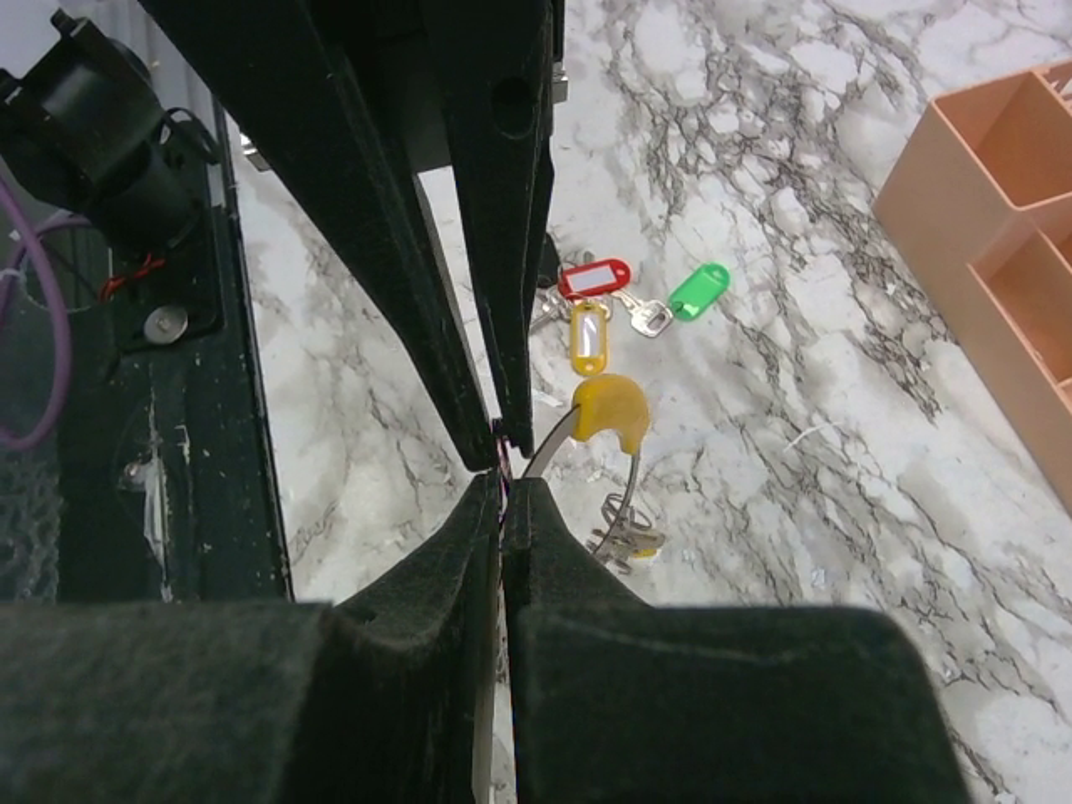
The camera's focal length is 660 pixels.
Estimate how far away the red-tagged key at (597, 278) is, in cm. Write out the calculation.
Physical size ≈ 4.8 cm
Opposite edges: (558, 287), (630, 271)
Size in the image = √((630 - 558)² + (287 - 271)²) = 74 px
Distance = focal length · physical size / size in the image = 660 · 4.8 / 74 = 42.8 cm
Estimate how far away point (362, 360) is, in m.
0.422
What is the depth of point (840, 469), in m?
0.369
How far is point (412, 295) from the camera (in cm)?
12.6
